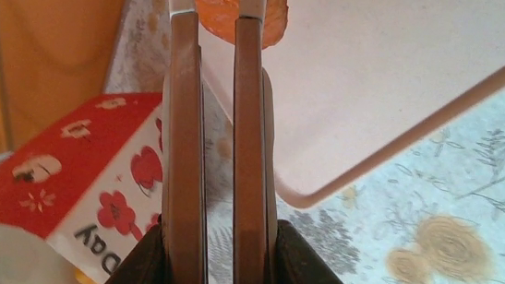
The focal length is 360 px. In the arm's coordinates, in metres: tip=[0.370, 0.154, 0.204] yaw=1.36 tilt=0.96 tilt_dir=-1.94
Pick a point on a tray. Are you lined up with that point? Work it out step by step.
Tray: at (376, 33)
Spot straight below the gripper: (494, 106)
Error right in the image ≈ -0.073 m
Error up in the image ≈ 0.035 m
Image right, in the arm's axes = (cos(yaw), sin(yaw)) = (cos(1.36), sin(1.36)) = (0.209, 0.978)
Image up, in the arm's axes = (-sin(yaw), cos(yaw)) = (-0.978, 0.209)
Move = error right × image right + error up × image up = -0.073 × (0.209, 0.978) + 0.035 × (-0.978, 0.209) = (-0.049, -0.064) m
New position = tip + move = (0.370, 0.154) + (-0.049, -0.064) = (0.321, 0.090) m
Distance to move = √((-0.049)² + (-0.064)²) = 0.081 m
Lined up (within 0.02 m)? 0.081 ≥ 0.02, so no
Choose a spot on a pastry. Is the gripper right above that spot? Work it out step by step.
Pastry: at (216, 1)
Spot straight below the gripper: (494, 106)
Error right in the image ≈ -0.062 m
Error up in the image ≈ 0.059 m
Image right, in the arm's axes = (cos(yaw), sin(yaw)) = (cos(1.36), sin(1.36)) = (0.209, 0.978)
Image up, in the arm's axes = (-sin(yaw), cos(yaw)) = (-0.978, 0.209)
Move = error right × image right + error up × image up = -0.062 × (0.209, 0.978) + 0.059 × (-0.978, 0.209) = (-0.071, -0.048) m
New position = tip + move = (0.370, 0.154) + (-0.071, -0.048) = (0.299, 0.106) m
Distance to move = √((-0.071)² + (-0.048)²) = 0.086 m
Lined up (within 0.02 m)? 0.086 ≥ 0.02, so no
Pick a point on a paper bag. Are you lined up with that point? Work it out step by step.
Paper bag: at (80, 162)
Spot straight below the gripper: (494, 106)
Error right in the image ≈ -0.229 m
Error up in the image ≈ -0.073 m
Image right, in the arm's axes = (cos(yaw), sin(yaw)) = (cos(1.36), sin(1.36)) = (0.209, 0.978)
Image up, in the arm's axes = (-sin(yaw), cos(yaw)) = (-0.978, 0.209)
Move = error right × image right + error up × image up = -0.229 × (0.209, 0.978) + (-0.073) × (-0.978, 0.209) = (0.024, -0.239) m
New position = tip + move = (0.370, 0.154) + (0.024, -0.239) = (0.394, -0.085) m
Distance to move = √(0.024² + (-0.239)²) = 0.240 m
Lined up (within 0.02 m)? 0.240 ≥ 0.02, so no
